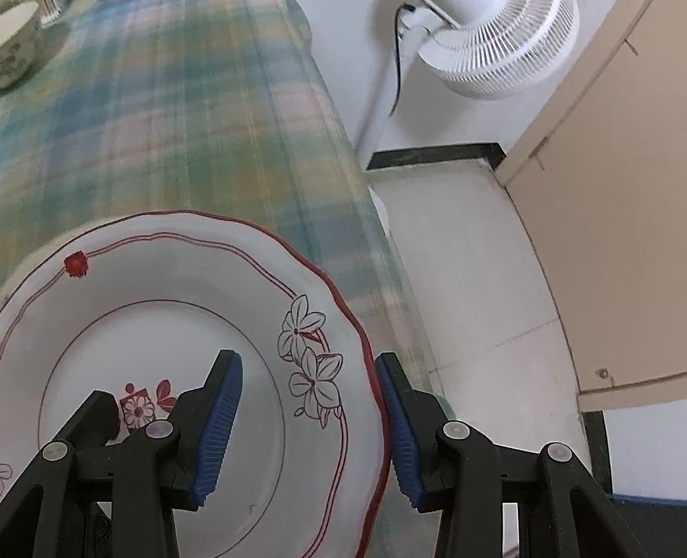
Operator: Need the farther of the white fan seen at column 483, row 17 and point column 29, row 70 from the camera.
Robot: The white fan seen at column 483, row 17.
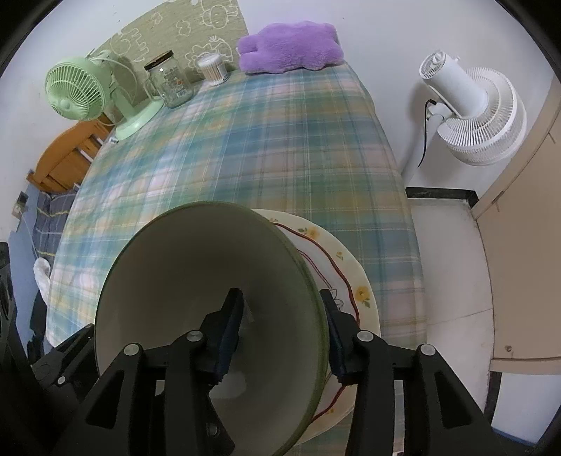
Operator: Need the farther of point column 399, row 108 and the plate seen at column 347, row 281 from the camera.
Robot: Point column 399, row 108.
